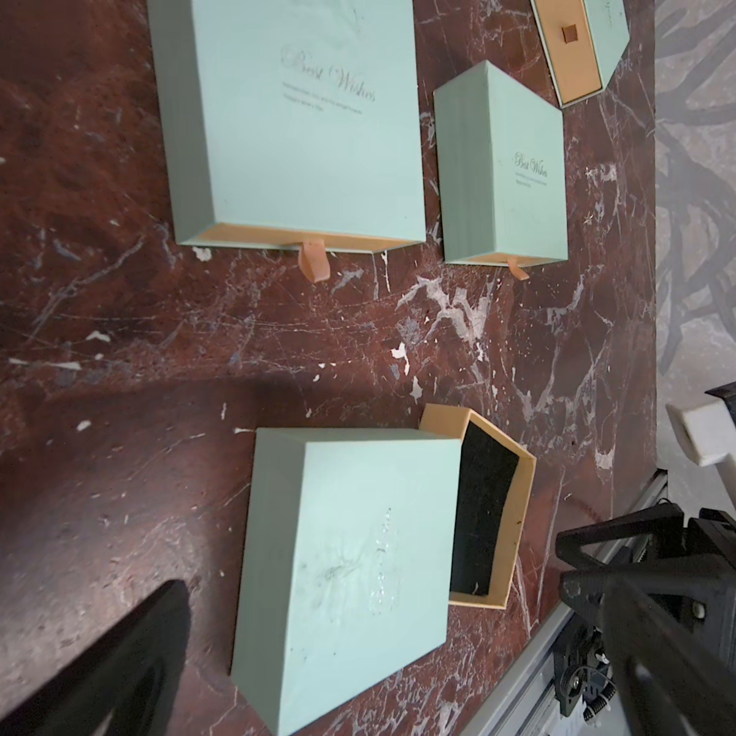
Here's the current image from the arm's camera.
**Question:** Need to move the gripper away from the box at pixel (354, 494) — which way sideways should it go?
**Answer:** Right

**Question:** If the robot picked up the box at pixel (354, 494), which horizontal direction would it need to carry it to reach the marble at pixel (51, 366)?
**Answer:** Left

**Question:** Which vertical direction in the frame moves the gripper away from the marble?
**Answer:** Down

**Question:** Answer up or down. In the frame, which way is the box at pixel (354, 494) from the marble?
**Answer:** Down

